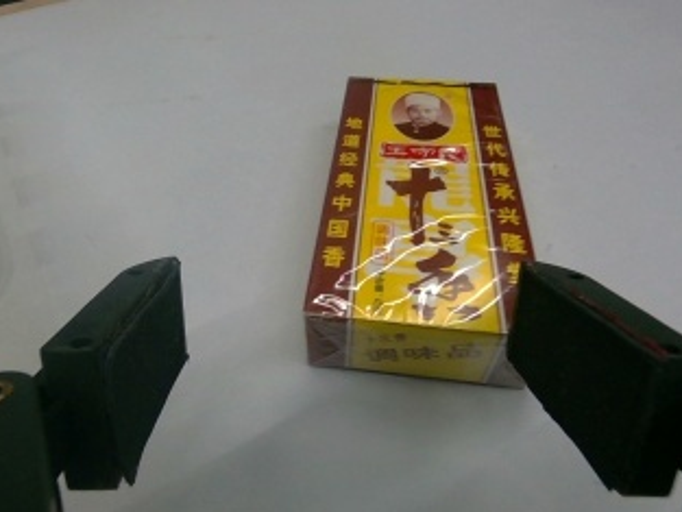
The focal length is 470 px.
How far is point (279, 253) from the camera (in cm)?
16.1
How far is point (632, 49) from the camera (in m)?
0.247
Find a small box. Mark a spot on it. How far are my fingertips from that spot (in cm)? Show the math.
Where the fingertips would meet: at (341, 293), depth ≈ 11.4 cm
Small box: at (423, 238), depth ≈ 12.9 cm
Forward = object depth - fingertip depth = 12.9 - 11.4 = 1.5 cm
Right of the fingertips ≈ 2.4 cm
Down from the fingertips ≈ -1.4 cm
Total distance = √(forward² + right² + down²) = √(1.5² + 2.4² + (-1.4)²) = 3.2 cm
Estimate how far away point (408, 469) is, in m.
0.113
